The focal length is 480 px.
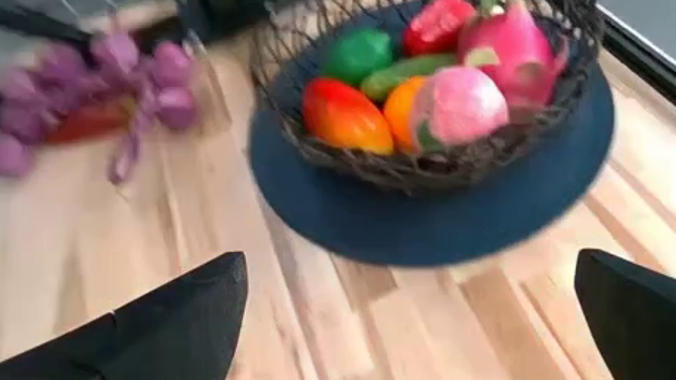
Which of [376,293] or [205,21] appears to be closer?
[376,293]

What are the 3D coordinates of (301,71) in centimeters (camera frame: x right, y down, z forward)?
(-4.2, -13.9, 56.2)

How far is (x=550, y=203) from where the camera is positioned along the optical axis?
0.41 m

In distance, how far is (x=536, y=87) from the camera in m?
0.38

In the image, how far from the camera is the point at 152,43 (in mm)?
657

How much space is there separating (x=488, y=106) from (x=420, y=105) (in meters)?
0.05

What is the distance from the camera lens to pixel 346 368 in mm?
370

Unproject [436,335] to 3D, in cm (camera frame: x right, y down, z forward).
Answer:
(7.8, 11.4, 36.8)

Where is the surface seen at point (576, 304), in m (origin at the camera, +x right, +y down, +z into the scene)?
(0.185, 0.089, 0.356)

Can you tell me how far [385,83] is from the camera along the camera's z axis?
1.493 feet

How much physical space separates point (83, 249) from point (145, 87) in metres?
0.19

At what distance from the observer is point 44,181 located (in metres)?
0.57

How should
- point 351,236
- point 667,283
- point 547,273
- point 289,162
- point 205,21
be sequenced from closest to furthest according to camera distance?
point 667,283, point 547,273, point 351,236, point 289,162, point 205,21

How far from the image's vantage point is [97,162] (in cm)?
57.0

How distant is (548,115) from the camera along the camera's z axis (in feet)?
1.08

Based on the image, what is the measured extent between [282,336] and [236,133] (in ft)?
0.82

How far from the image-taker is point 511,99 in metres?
0.38

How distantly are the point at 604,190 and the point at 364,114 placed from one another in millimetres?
223

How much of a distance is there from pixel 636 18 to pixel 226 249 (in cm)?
188.1

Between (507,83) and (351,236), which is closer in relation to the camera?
(507,83)

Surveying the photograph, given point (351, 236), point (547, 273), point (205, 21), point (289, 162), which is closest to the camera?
point (547, 273)

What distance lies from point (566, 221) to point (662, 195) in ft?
0.28

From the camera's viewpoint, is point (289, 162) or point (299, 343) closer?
point (299, 343)
